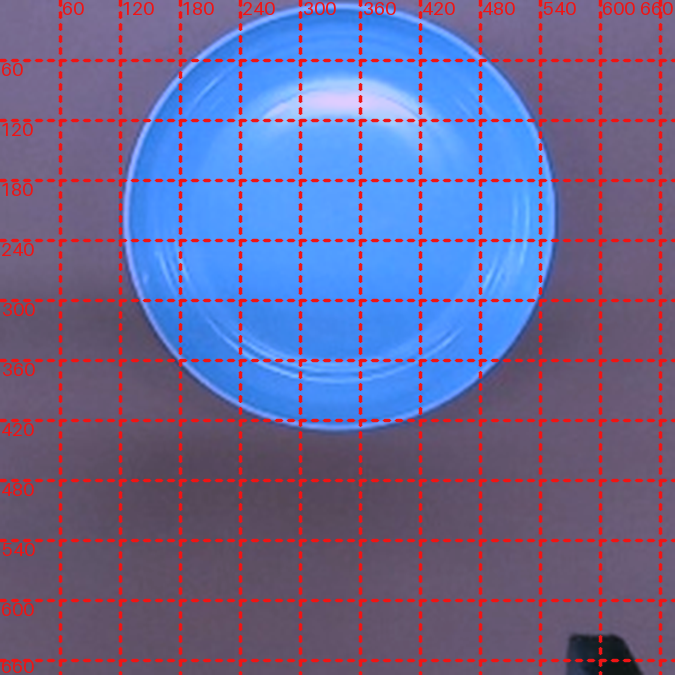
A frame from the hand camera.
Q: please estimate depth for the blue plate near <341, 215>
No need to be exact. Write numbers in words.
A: five hundred twenty-six millimetres
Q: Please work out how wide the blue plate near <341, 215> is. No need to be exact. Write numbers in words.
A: one hundred ninety-seven millimetres
